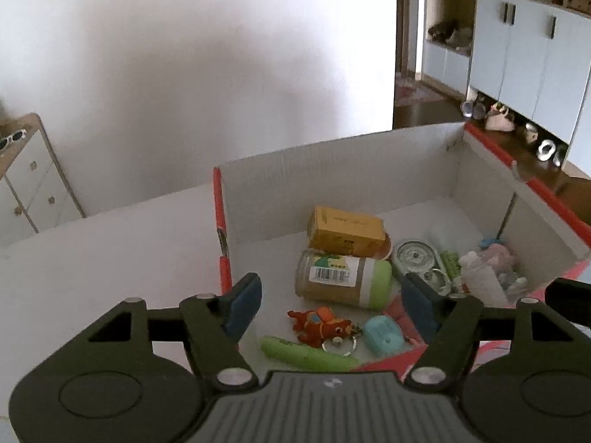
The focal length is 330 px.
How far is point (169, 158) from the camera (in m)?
1.032
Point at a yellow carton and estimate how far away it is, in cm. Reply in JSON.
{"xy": [345, 231], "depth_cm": 30.2}
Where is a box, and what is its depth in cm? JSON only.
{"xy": [551, 197], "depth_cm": 23.9}
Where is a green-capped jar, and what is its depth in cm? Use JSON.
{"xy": [341, 278], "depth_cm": 26.8}
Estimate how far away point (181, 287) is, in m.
0.316
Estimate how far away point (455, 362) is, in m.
0.063
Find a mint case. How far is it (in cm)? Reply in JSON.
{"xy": [382, 334], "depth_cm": 24.8}
